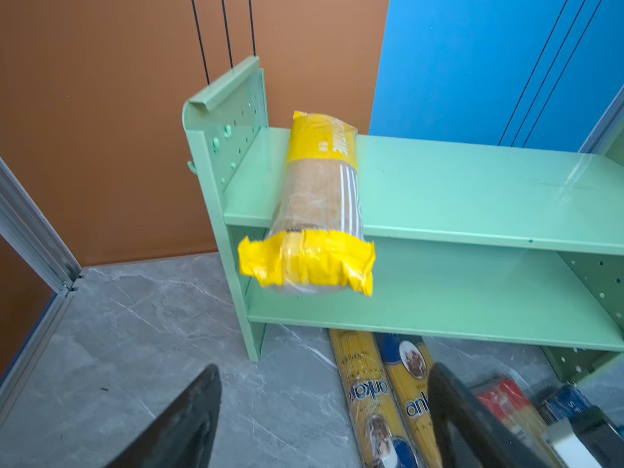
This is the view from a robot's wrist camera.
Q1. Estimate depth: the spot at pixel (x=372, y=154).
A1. Around 33.0 centimetres

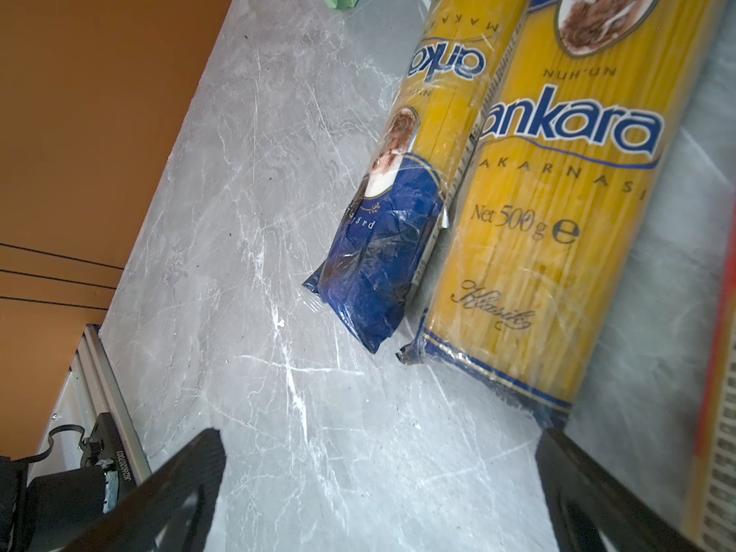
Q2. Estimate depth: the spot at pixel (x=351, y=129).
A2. Around 25.5 centimetres

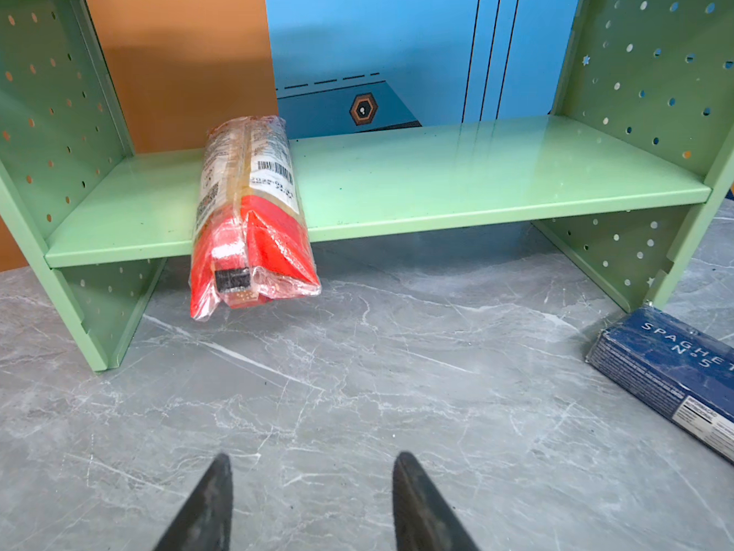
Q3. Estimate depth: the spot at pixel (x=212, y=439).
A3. Around 27.2 centimetres

